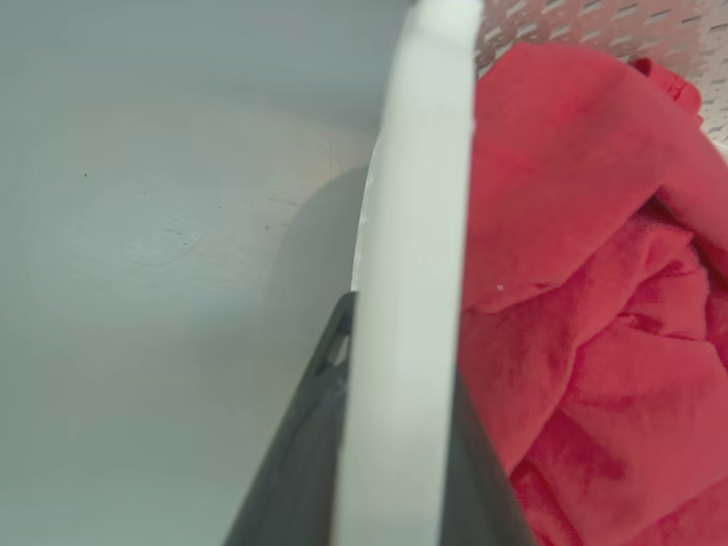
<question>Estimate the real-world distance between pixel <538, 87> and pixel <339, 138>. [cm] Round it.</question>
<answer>12</answer>
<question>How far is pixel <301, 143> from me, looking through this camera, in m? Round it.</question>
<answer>0.21</answer>
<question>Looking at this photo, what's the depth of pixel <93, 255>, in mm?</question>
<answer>197</answer>
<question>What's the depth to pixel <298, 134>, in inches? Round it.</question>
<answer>8</answer>
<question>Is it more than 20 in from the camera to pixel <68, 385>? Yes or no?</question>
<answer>no</answer>
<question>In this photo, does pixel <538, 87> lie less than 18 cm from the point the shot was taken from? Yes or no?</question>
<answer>yes</answer>
